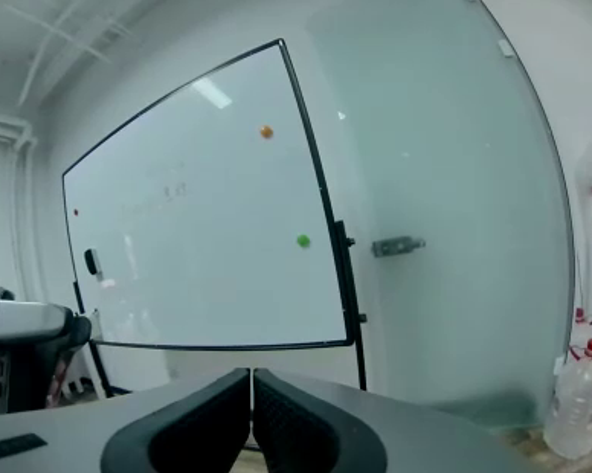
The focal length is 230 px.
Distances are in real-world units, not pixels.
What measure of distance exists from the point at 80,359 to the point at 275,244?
8.559 ft

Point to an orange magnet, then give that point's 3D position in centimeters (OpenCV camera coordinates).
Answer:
(264, 133), at (-8.3, -29.3, 62.3)

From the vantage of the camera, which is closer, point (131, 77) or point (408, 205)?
point (408, 205)

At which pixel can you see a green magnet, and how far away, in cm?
(305,243), 61.4 cm

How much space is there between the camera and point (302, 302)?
0.620 m

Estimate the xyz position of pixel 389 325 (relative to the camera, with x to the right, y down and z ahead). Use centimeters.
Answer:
(47.0, 42.9, 106.6)

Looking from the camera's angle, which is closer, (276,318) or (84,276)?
(276,318)

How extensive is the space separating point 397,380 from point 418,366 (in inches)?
5.32

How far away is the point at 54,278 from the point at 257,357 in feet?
7.418

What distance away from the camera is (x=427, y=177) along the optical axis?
39.14 inches

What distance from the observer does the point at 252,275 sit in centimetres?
64.6

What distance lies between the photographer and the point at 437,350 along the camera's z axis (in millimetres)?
1011

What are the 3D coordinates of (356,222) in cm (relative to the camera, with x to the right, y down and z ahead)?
(28.3, -6.9, 108.4)

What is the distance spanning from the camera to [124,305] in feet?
2.506

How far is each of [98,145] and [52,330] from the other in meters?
1.080

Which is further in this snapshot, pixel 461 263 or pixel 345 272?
pixel 461 263

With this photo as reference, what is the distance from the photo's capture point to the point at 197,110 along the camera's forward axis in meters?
0.662

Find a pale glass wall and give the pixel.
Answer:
(460, 170)

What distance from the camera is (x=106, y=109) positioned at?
139.2 cm

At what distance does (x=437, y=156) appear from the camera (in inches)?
38.45
